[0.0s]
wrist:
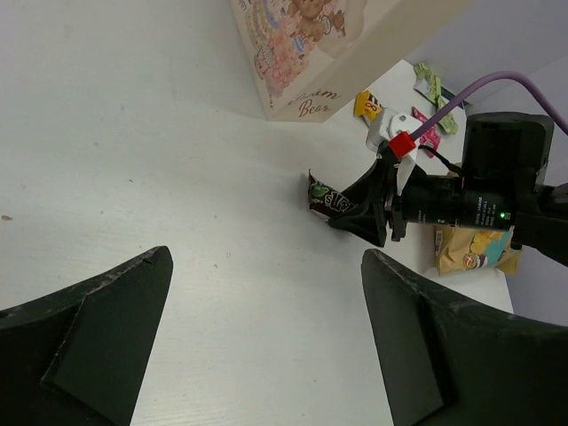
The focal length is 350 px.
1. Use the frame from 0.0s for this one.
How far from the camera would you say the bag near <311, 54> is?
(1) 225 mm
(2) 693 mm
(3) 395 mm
3
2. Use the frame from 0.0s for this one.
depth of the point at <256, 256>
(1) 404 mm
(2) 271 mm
1
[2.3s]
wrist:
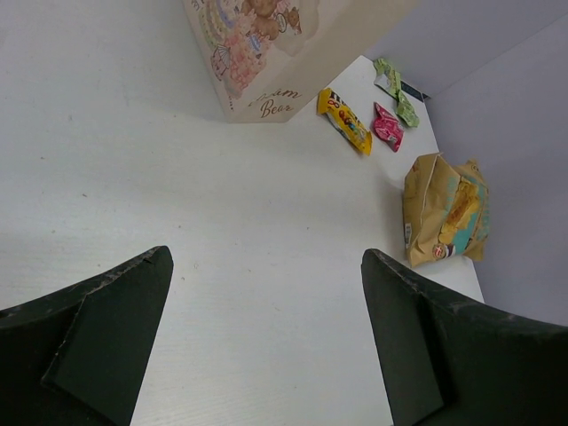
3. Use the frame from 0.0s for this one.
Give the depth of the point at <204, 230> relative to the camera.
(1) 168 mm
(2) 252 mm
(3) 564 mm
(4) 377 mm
4
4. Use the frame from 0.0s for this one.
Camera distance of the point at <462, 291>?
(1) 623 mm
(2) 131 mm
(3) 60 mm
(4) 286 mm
1
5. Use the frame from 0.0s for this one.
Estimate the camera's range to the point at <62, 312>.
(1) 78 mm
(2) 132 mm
1
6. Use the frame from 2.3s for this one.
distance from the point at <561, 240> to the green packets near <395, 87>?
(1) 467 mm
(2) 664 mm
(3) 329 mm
1
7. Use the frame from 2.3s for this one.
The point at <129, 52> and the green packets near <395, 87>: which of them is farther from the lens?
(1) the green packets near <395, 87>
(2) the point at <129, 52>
1
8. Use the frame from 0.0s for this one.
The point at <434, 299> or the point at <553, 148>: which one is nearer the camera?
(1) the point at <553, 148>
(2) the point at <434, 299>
2
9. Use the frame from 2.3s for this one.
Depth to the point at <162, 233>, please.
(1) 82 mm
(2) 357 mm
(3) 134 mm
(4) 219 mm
2
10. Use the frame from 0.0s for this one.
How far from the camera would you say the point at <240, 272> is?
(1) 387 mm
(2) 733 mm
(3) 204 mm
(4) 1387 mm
1
